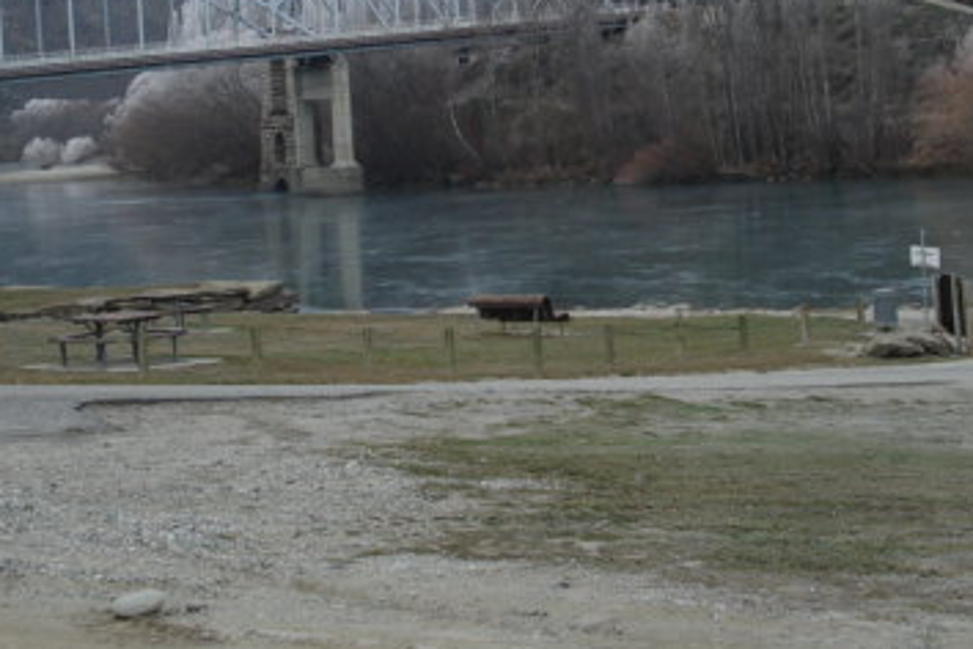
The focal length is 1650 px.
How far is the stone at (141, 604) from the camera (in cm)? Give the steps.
Endpoints: (108, 606), (167, 606)
Real span ≈ 25.5 cm
Apparent span = 167 − 108 = 59 px
Depth = focal length × real span / apparent span = 1650 × 25.5 / 59 = 713.1 cm
